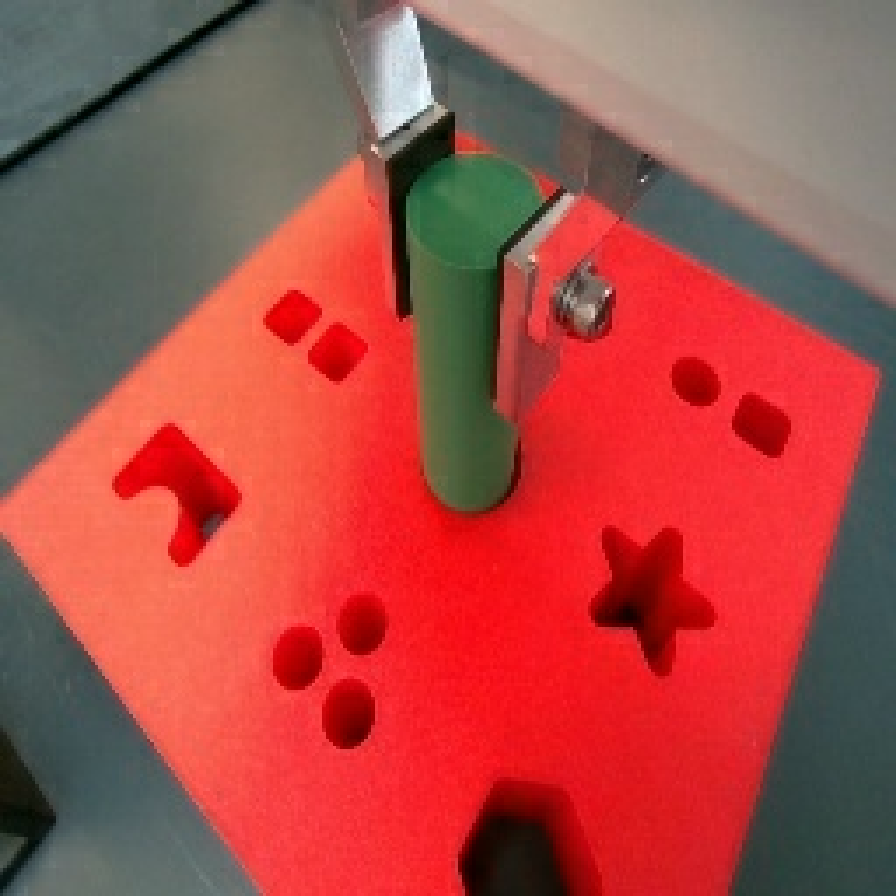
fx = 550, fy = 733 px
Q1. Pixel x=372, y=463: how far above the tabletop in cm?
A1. Its height is 5.0 centimeters.

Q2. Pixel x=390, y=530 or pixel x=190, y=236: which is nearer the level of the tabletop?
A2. Pixel x=190, y=236 is lower.

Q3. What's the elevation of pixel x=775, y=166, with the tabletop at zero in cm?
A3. Its height is 16.9 centimeters.

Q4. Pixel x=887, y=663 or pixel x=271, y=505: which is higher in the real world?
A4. Pixel x=271, y=505 is higher.

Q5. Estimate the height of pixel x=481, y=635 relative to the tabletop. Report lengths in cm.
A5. It's 5.0 centimeters up.

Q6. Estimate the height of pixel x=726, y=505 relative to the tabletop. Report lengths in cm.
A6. It's 4.9 centimeters up.

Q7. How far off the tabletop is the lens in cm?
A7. It's 20.8 centimeters up.

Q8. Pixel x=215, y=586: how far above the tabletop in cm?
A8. It's 5.0 centimeters up.

